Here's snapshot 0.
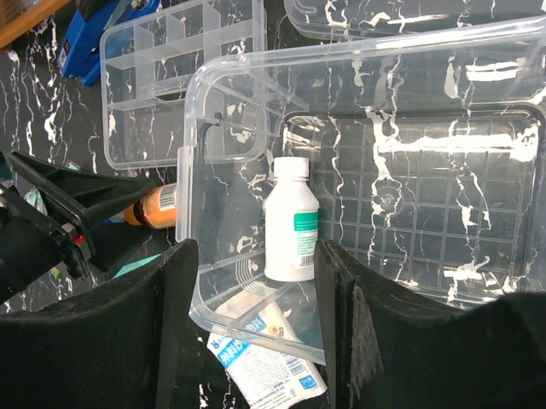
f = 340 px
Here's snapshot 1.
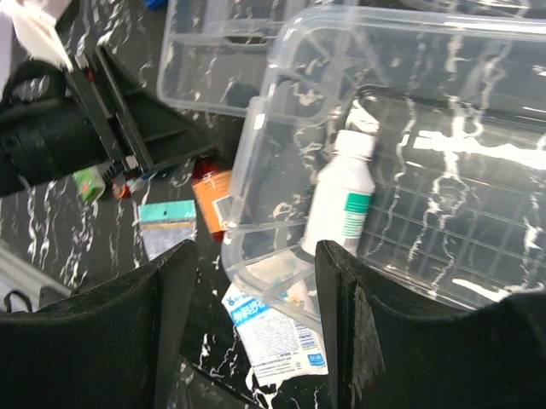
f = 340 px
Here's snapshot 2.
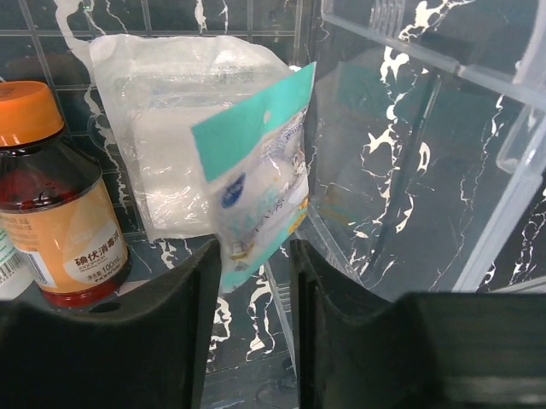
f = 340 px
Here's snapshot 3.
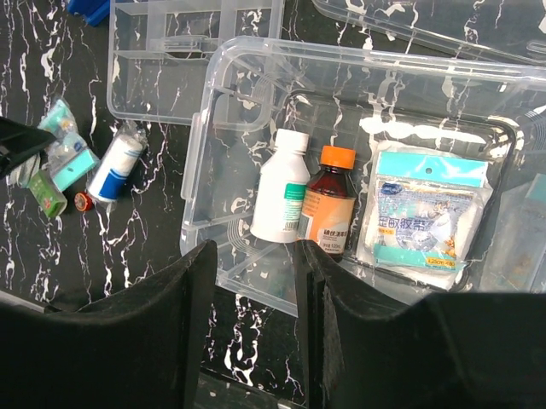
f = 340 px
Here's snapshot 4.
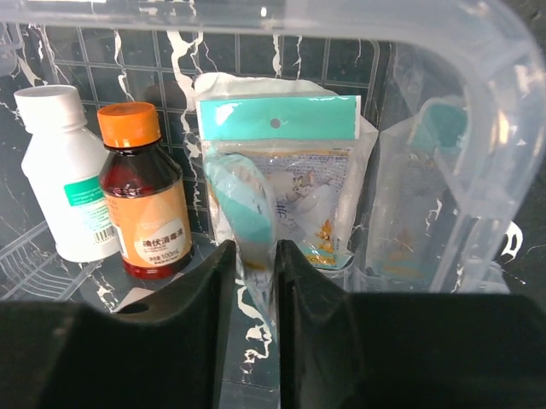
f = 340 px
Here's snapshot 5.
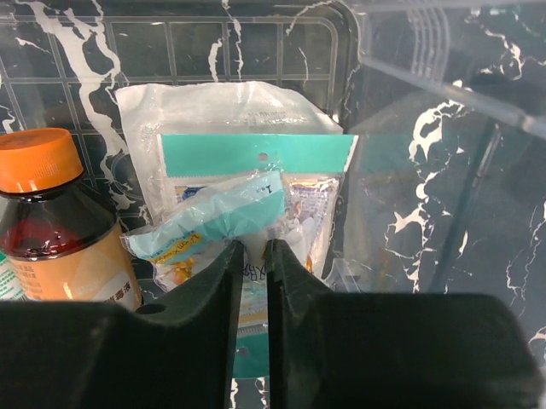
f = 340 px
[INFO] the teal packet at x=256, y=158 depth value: 136mm.
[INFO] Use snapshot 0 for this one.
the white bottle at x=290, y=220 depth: 264mm.
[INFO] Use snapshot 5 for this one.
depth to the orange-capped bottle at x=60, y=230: 125mm.
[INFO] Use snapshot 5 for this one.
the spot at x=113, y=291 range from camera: 145mm.
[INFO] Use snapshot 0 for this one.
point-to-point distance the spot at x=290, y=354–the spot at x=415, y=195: 157mm.
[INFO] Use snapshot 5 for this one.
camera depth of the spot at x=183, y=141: 128mm.
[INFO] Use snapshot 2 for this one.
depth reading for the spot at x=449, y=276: 324mm.
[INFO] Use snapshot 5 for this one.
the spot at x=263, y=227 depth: 142mm.
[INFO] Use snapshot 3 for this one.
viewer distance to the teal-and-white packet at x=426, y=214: 261mm.
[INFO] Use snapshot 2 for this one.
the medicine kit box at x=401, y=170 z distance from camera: 228mm.
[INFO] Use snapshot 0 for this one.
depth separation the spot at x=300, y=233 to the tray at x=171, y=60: 95mm.
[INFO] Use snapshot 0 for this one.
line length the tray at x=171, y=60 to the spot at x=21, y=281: 257mm.
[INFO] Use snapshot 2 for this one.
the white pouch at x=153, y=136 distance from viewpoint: 155mm.
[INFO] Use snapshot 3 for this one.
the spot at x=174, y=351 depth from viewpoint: 82mm.
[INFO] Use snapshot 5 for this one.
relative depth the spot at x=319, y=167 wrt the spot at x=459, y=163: -32mm.
